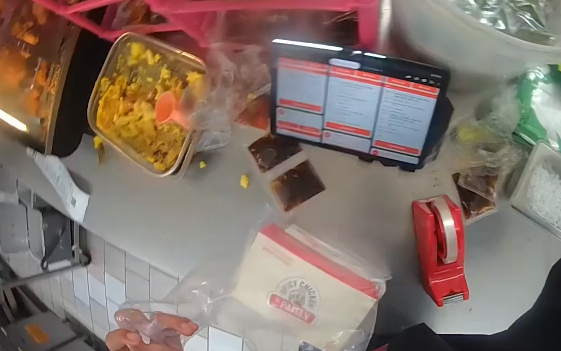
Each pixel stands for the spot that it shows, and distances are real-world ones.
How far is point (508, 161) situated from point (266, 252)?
0.374m

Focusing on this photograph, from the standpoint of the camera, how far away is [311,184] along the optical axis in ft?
1.625

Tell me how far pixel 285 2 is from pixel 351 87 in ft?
0.522

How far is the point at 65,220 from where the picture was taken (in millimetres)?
1556

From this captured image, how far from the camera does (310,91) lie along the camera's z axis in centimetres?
43.3

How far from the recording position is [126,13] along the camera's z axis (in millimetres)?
562

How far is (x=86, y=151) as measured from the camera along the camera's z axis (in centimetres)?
63.4

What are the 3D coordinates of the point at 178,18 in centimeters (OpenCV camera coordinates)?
(-17.3, -23.9, 42.5)

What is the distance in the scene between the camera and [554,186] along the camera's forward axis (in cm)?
32.0

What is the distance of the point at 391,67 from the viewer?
363mm

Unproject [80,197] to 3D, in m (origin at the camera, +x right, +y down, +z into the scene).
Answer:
(-0.501, 0.065, 0.641)

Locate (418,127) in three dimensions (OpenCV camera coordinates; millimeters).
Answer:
(193, -66, 397)

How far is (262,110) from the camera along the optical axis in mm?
511

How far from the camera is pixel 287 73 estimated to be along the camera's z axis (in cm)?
43.0

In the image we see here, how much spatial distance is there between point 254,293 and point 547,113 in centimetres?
51.8
